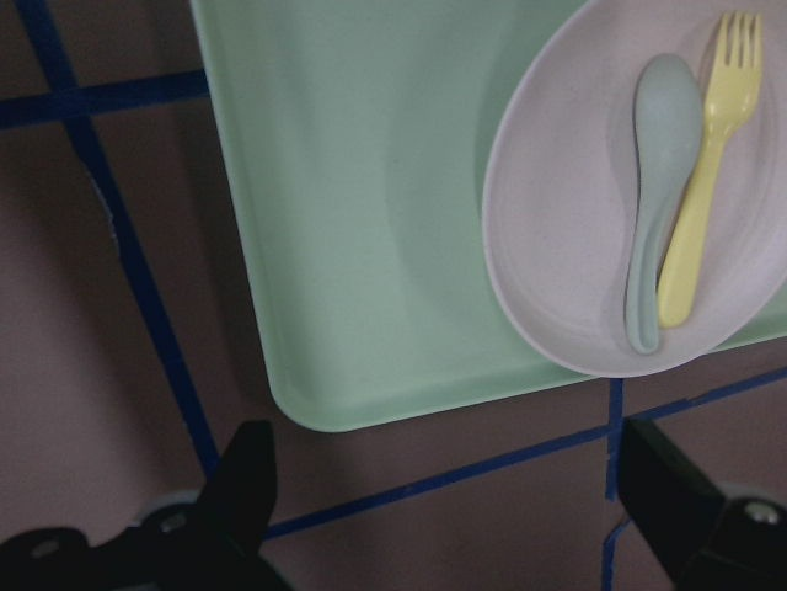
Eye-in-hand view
vertical aim offset for the yellow fork @ (x=735, y=74), gripper frame ... up: 11.7 cm
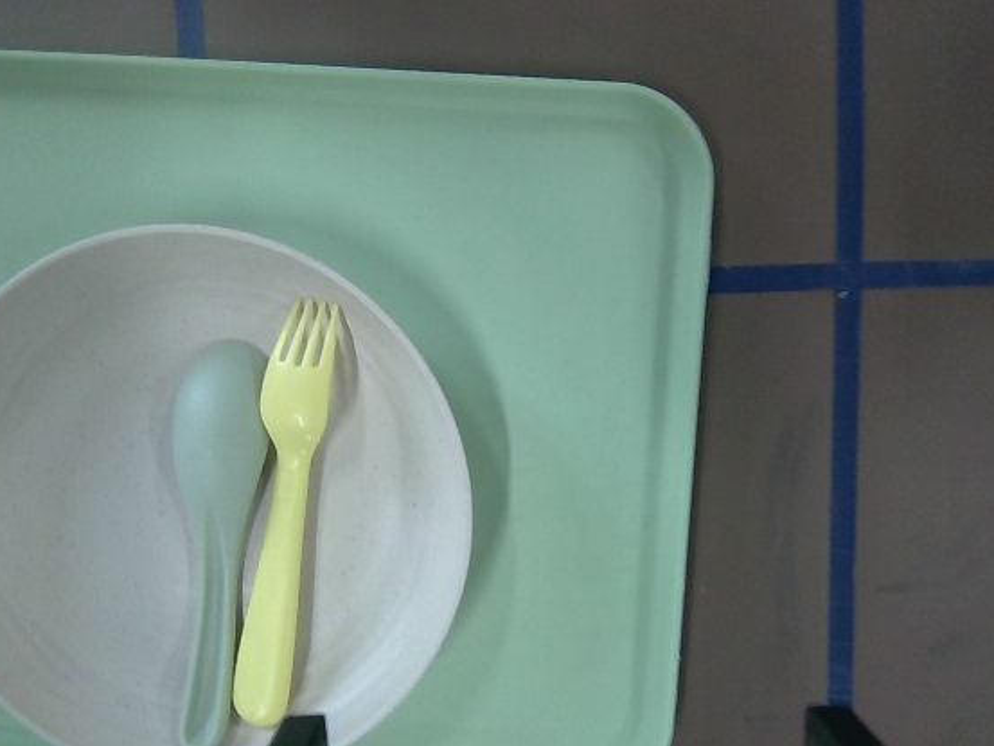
vertical aim offset for the yellow fork @ (x=299, y=376), gripper frame ... up: 6.4 cm
